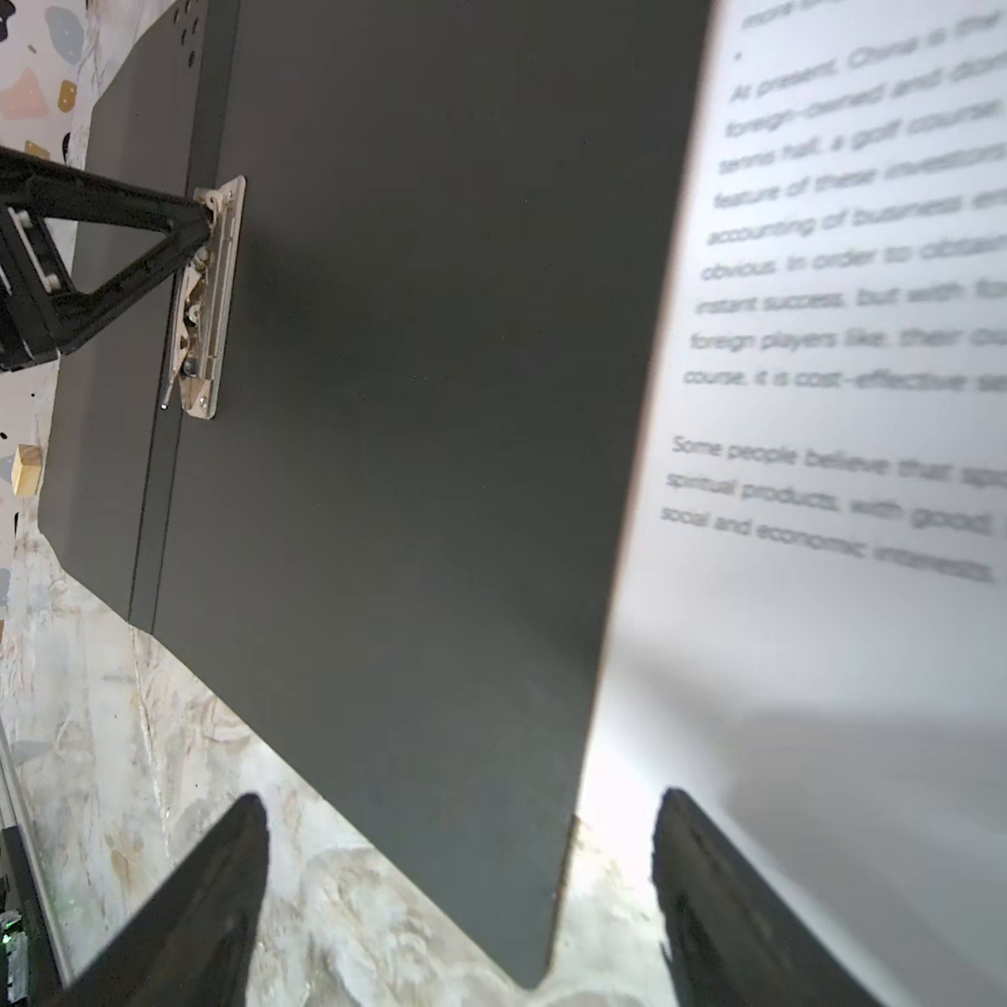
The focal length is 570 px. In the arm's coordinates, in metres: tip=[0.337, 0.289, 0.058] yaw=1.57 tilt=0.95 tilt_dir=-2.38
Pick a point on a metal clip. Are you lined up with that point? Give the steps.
Metal clip: at (201, 302)
Going straight down, the gripper lands at: (572, 772)
Error right in the image ≈ -0.179 m
Error up in the image ≈ 0.159 m
Image right, in the arm's axes = (cos(yaw), sin(yaw)) = (cos(1.57), sin(1.57)) = (0.001, 1.000)
Image up, in the arm's axes = (-sin(yaw), cos(yaw)) = (-1.000, 0.001)
Move = error right · image right + error up · image up = -0.179 · (0.001, 1.000) + 0.159 · (-1.000, 0.001) = (-0.159, -0.179) m
Target = tip + move = (0.337, 0.289) + (-0.159, -0.179) = (0.178, 0.110) m
Length of the move = √((-0.159)² + (-0.179)²) = 0.239 m
Lined up (within 0.02 m)? 0.239 ≥ 0.02, so no
